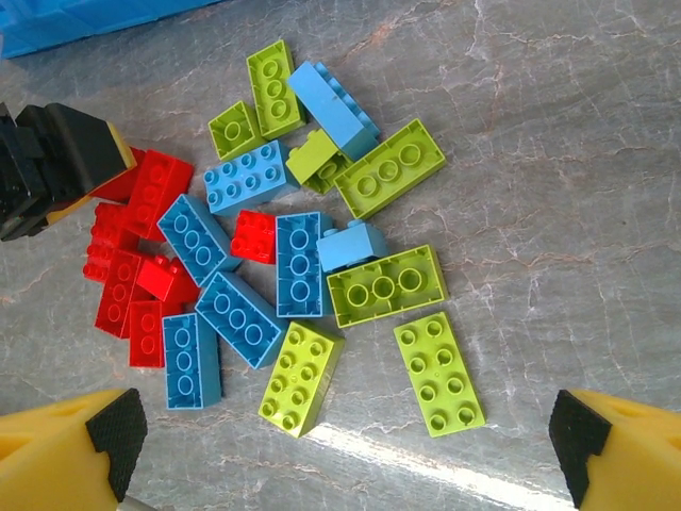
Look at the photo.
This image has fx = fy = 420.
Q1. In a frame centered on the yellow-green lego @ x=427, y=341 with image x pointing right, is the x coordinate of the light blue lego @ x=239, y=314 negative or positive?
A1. Negative.

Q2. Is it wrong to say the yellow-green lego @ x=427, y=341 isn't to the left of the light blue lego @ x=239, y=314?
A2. No.

